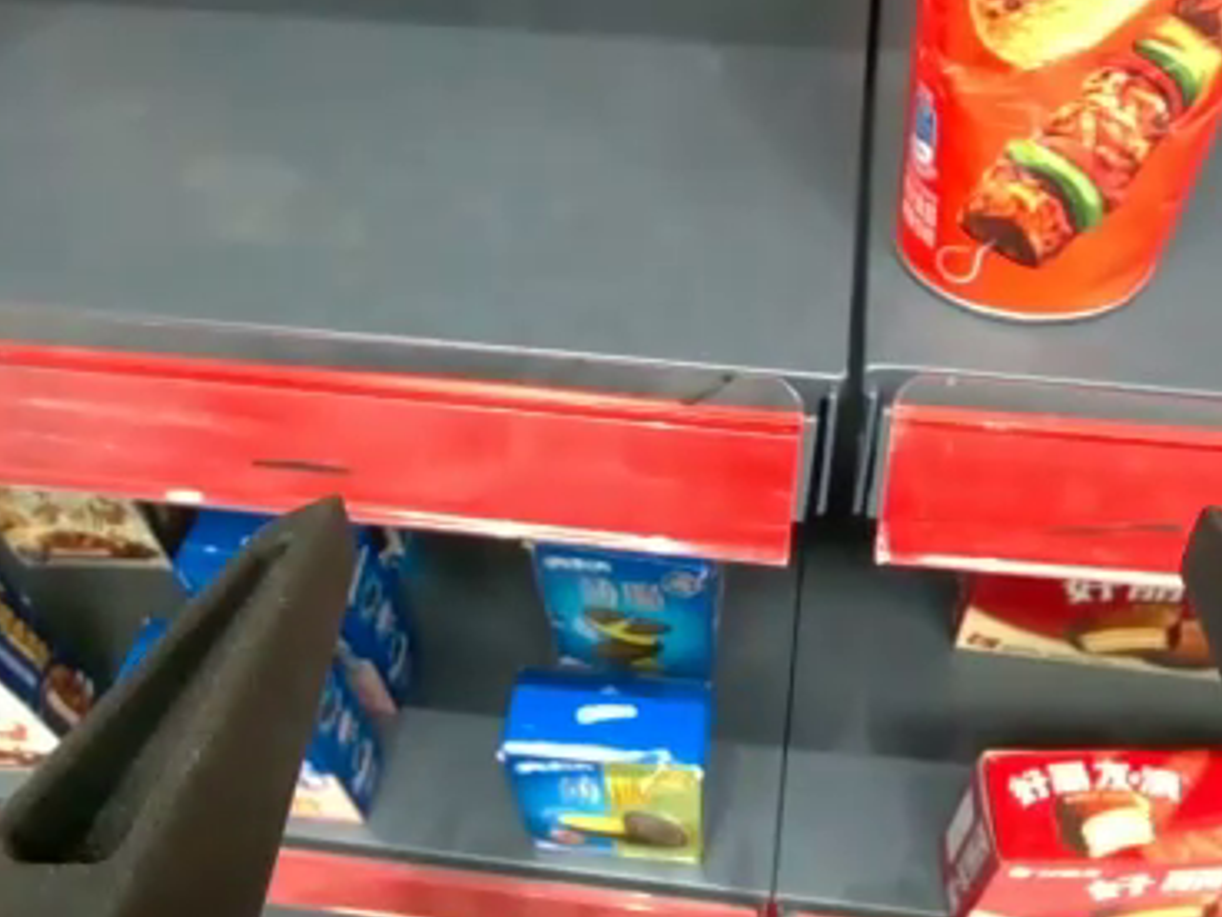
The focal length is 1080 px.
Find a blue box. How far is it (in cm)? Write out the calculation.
Pixel: (606, 752)
Edge pixels: (499, 757), (701, 773)
Apparent span = √((701 - 499)² + (773 - 757)²) = 203 px
Actual span ≈ 9.3 cm
Depth = focal length · actual span / apparent span = 1080 · 9.3 / 203 = 49.5 cm
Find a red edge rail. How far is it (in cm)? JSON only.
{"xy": [449, 453], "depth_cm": 26.8}
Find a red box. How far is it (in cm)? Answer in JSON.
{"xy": [1107, 838], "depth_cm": 48.5}
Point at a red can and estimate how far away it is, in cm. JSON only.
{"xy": [1077, 68], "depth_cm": 21.4}
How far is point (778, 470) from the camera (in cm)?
25.8
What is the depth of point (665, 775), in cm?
49.9
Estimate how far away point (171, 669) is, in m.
0.092
